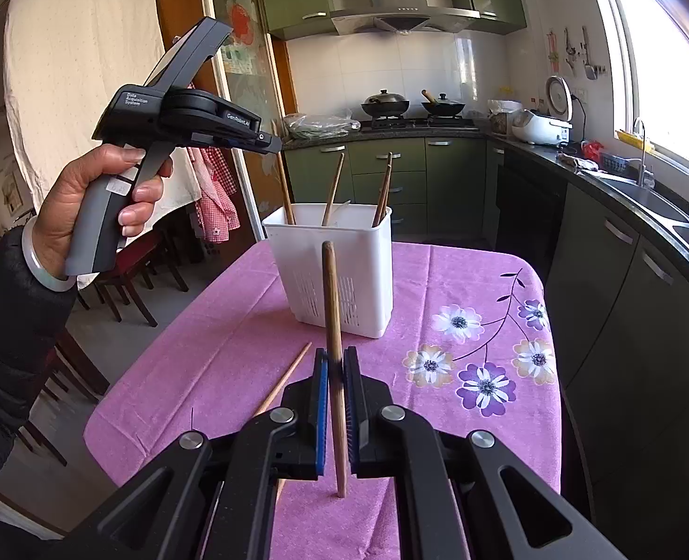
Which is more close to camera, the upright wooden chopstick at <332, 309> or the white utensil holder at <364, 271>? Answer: upright wooden chopstick
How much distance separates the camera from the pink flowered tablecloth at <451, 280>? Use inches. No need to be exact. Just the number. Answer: 18
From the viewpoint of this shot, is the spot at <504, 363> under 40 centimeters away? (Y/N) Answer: Y.
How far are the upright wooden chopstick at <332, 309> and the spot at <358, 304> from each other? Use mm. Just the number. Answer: 217
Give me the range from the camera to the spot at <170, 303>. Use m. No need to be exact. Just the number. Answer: 1.78
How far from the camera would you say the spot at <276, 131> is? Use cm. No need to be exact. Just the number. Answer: 164
